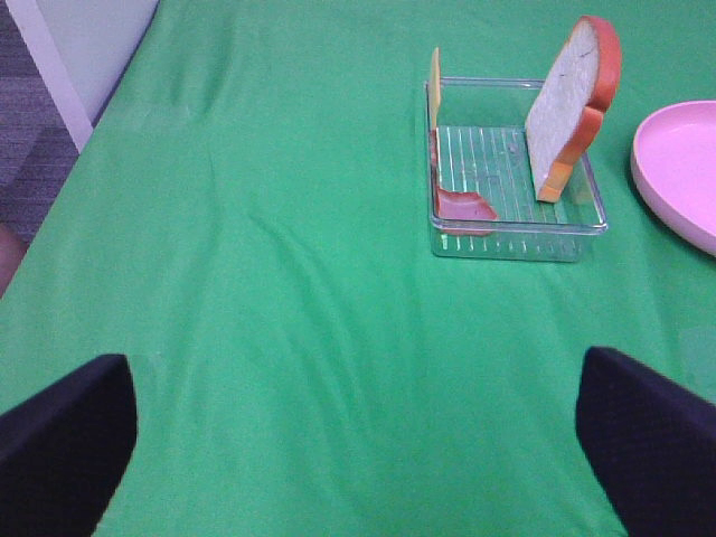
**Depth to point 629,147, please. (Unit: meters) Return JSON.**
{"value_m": 0.553}

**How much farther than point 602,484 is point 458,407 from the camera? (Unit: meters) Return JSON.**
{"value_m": 0.263}

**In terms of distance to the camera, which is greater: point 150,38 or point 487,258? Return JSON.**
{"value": "point 150,38"}

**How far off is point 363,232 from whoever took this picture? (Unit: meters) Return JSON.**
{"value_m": 0.476}

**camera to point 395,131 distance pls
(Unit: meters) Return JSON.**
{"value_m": 0.564}

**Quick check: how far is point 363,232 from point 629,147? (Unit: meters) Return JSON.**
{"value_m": 0.289}

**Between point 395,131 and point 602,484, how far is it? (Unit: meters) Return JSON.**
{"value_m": 0.480}

